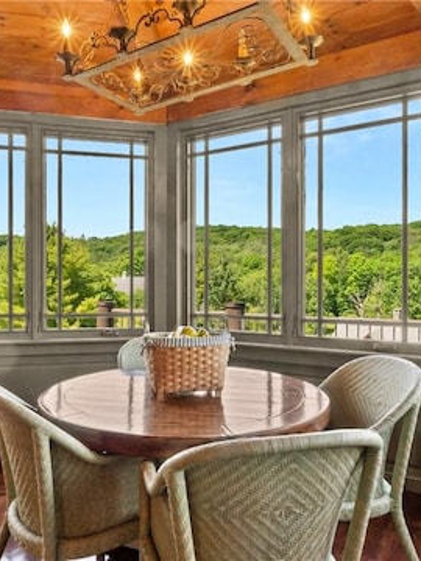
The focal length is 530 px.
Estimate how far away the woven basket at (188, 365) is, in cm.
194.6
